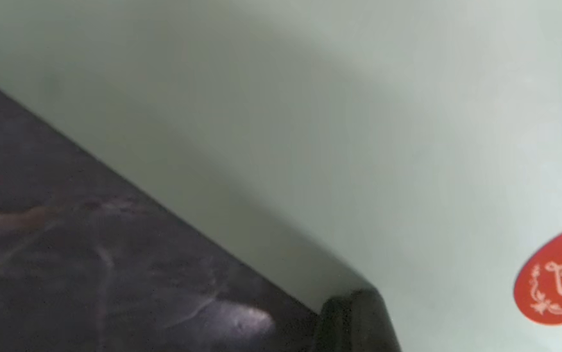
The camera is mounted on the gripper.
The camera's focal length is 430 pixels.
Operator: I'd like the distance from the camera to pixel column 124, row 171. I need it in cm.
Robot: ~7.3 cm
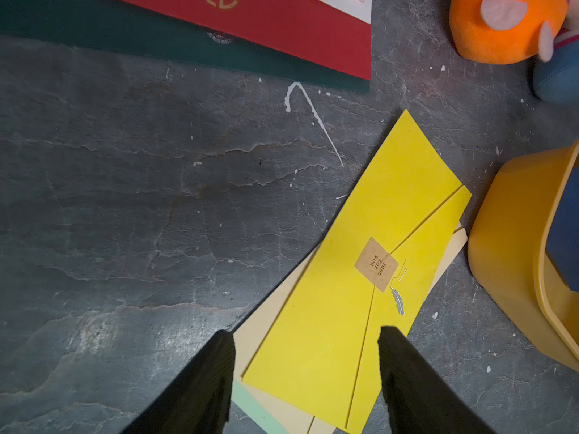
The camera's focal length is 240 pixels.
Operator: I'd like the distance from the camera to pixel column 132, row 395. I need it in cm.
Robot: ~14.3 cm
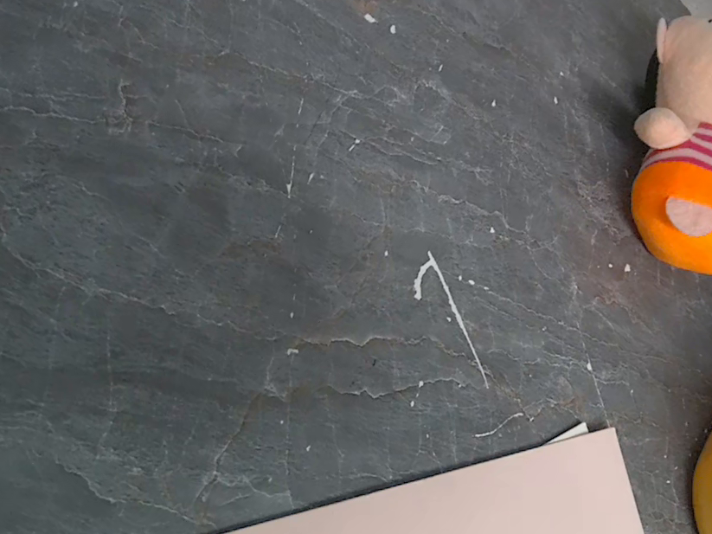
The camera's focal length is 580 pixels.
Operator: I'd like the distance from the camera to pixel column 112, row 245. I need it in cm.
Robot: ~23.2 cm
